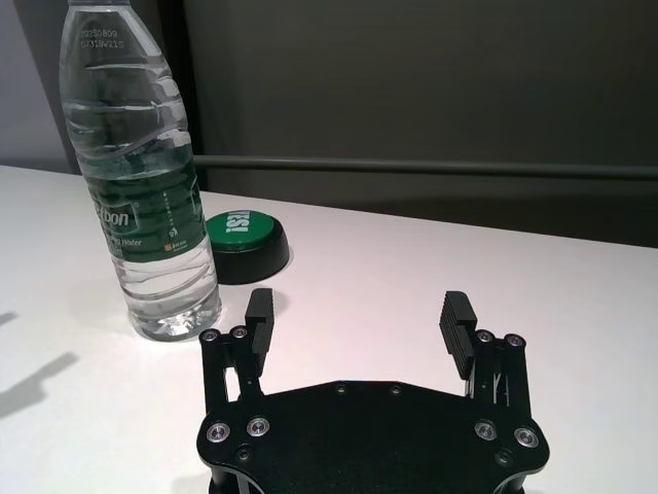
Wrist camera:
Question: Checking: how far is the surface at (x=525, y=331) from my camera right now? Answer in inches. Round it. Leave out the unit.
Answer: 11

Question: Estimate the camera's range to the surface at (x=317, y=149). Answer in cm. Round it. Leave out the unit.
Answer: 90

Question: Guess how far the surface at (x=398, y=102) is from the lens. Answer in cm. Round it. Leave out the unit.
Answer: 82

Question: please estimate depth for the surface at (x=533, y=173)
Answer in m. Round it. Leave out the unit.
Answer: 0.68

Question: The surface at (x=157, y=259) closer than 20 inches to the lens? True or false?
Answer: true

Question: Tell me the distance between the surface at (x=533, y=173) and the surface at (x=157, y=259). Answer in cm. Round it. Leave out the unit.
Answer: 64

